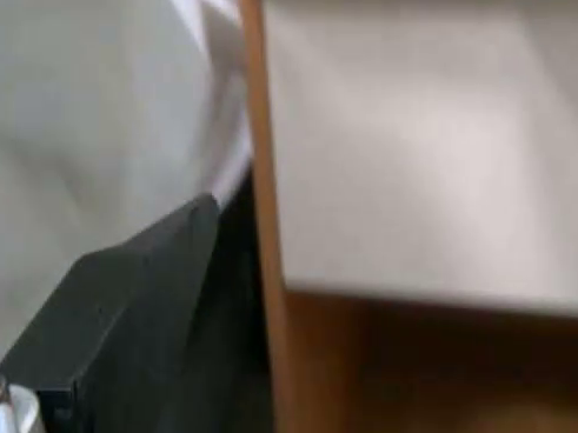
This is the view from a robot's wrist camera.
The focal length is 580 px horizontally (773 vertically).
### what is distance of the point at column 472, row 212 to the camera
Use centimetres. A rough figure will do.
32

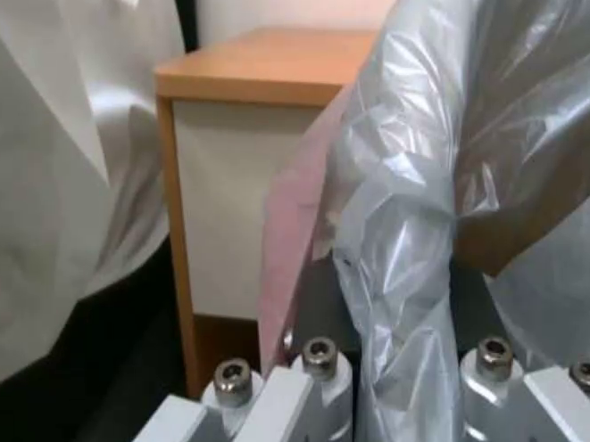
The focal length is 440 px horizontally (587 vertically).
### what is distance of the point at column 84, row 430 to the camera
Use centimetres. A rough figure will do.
44

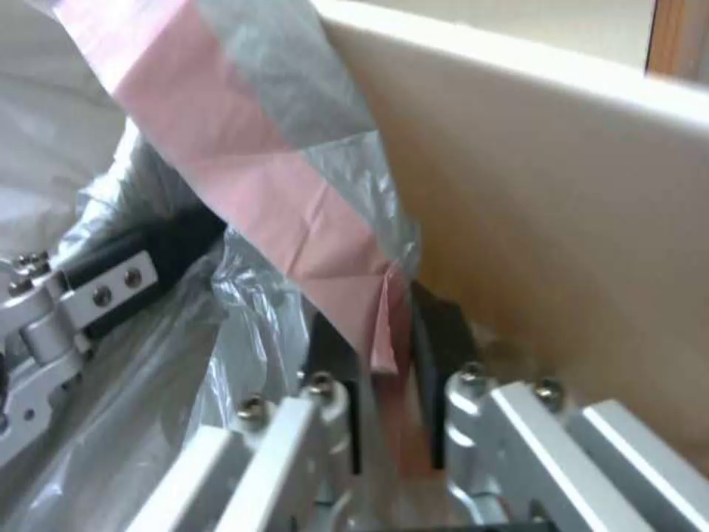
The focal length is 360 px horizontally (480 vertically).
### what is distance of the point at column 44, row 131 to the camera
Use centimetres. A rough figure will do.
31

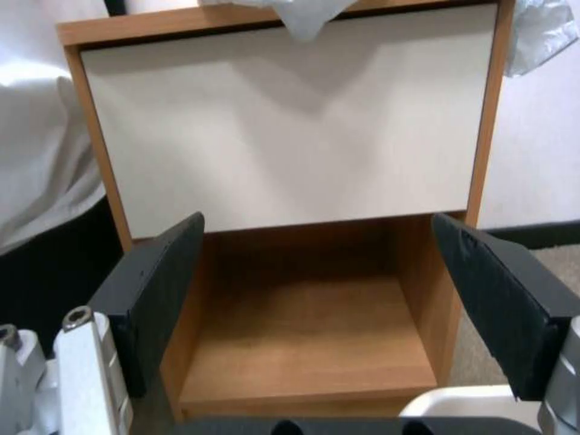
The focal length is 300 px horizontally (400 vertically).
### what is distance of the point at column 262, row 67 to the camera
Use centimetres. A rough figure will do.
26

